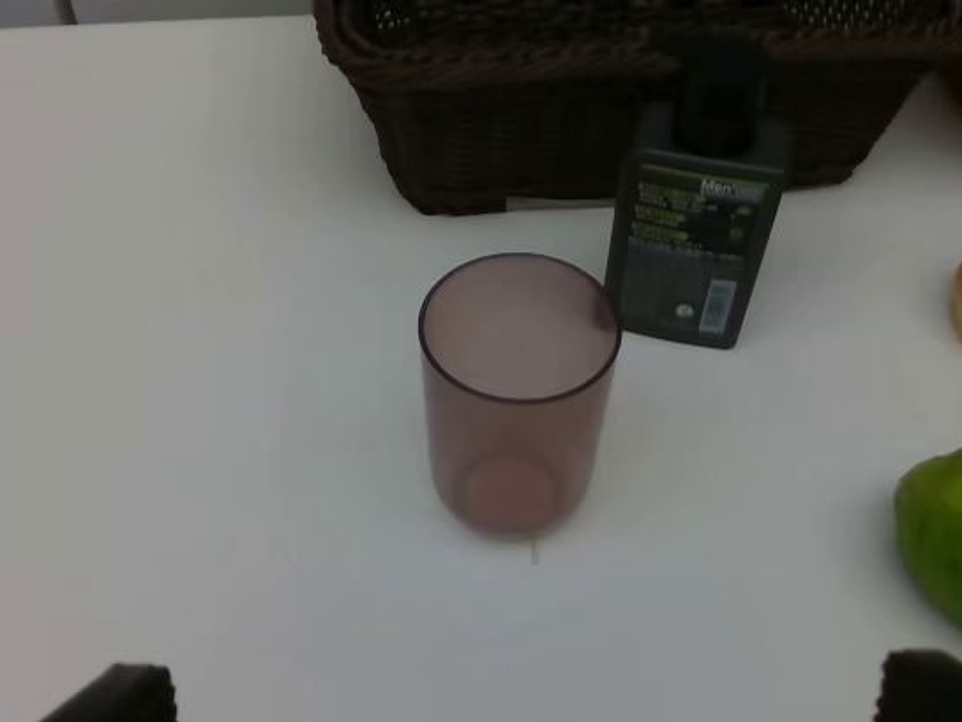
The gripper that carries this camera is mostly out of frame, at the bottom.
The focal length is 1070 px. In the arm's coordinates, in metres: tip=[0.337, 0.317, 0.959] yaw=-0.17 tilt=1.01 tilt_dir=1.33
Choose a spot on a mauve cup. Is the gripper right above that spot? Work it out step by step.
Mauve cup: at (519, 330)
Spot straight below the gripper: below the image
Offset right in the image ≈ 0.026 m
Offset up in the image ≈ 0.204 m
Image right, in the arm's axes = (cos(yaw), sin(yaw)) = (cos(-0.17), sin(-0.17)) = (0.986, -0.169)
Image up, in the arm's axes = (-sin(yaw), cos(yaw)) = (0.169, 0.986)
Move = offset right × image right + offset up × image up = 0.026 × (0.986, -0.169) + 0.204 × (0.169, 0.986) = (0.060, 0.197) m
Target = tip + move = (0.337, 0.317) + (0.060, 0.197) = (0.397, 0.514) m
Distance to move = √(0.060² + 0.197²) = 0.206 m
Lined up (within 0.02 m)? 0.206 ≥ 0.02, so no
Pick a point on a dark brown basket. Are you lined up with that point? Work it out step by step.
Dark brown basket: at (496, 101)
Spot straight below the gripper: below the image
Offset right in the image ≈ 0.019 m
Offset up in the image ≈ 0.334 m
Image right, in the arm's axes = (cos(yaw), sin(yaw)) = (cos(-0.17), sin(-0.17)) = (0.986, -0.169)
Image up, in the arm's axes = (-sin(yaw), cos(yaw)) = (0.169, 0.986)
Move = offset right × image right + offset up × image up = 0.019 × (0.986, -0.169) + 0.334 × (0.169, 0.986) = (0.075, 0.326) m
Target = tip + move = (0.337, 0.317) + (0.075, 0.326) = (0.412, 0.643) m
Distance to move = √(0.075² + 0.326²) = 0.335 m
Lined up (within 0.02 m)? 0.335 ≥ 0.02, so no
